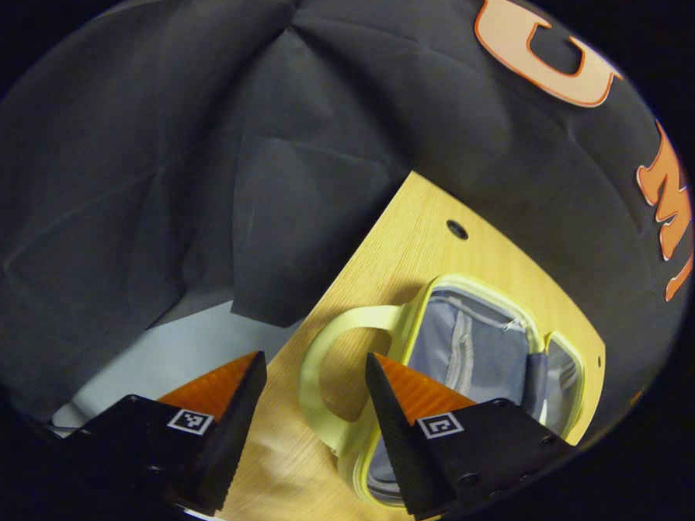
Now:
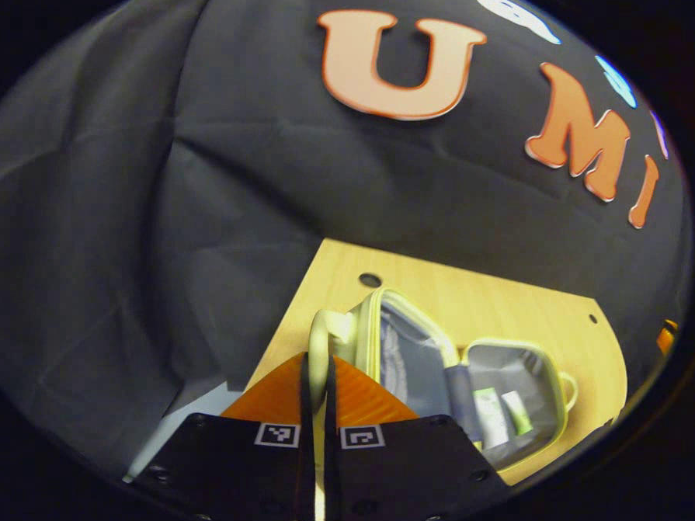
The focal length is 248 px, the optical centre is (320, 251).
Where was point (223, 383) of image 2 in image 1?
[229, 302]
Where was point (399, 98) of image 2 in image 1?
[547, 74]
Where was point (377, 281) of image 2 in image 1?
[462, 233]
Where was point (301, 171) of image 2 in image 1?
[426, 93]
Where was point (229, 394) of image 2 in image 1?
[230, 315]
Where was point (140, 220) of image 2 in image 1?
[219, 87]
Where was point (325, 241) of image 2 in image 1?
[412, 174]
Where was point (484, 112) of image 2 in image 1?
[609, 123]
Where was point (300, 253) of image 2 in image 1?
[380, 176]
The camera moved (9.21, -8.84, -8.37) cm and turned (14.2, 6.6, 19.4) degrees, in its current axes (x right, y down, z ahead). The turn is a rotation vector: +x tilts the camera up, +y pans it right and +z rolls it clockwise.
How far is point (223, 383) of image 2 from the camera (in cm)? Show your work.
Match in image 1: (229, 302)
Lens distortion: too large to triangulate
Depth ≈ 96.1 cm
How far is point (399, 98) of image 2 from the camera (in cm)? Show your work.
Match in image 1: (547, 74)
Lens distortion: too large to triangulate
Depth ≈ 38.2 cm
